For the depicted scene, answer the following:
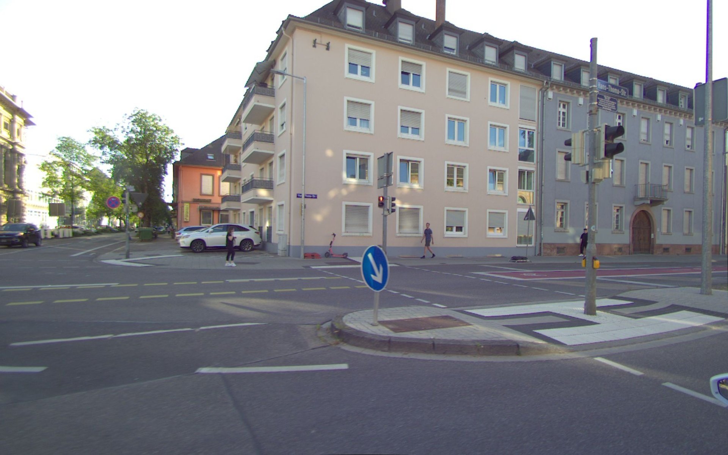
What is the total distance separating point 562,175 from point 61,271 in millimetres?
28129

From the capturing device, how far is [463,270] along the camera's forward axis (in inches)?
538

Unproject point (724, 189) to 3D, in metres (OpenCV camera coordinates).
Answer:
(32.58, -3.53, 33.99)

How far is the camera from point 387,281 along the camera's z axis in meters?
4.82

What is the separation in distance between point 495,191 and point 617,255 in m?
9.86

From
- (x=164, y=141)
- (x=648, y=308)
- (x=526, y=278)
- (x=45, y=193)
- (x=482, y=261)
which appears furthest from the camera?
(x=45, y=193)

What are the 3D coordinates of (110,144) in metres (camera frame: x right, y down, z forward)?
(-25.87, -8.31, 37.64)

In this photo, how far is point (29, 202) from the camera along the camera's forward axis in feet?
192

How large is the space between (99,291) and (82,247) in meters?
20.9

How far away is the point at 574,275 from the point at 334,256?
1037cm

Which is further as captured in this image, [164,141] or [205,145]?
[205,145]

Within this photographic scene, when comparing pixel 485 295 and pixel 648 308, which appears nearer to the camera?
pixel 648 308

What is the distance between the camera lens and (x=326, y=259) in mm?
17355

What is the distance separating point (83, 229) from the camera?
2530 inches

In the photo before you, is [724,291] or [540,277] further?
[540,277]

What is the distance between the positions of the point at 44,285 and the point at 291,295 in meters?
6.17

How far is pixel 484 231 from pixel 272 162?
13.5 m

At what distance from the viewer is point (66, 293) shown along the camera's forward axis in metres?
7.92

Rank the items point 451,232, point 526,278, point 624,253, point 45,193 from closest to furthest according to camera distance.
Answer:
1. point 526,278
2. point 451,232
3. point 624,253
4. point 45,193

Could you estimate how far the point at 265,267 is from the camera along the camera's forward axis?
14.5 m

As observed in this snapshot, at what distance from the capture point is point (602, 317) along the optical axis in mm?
6155

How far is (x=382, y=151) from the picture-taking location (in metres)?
18.1

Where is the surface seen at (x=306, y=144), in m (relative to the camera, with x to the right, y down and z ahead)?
(-3.04, -4.15, 18.83)
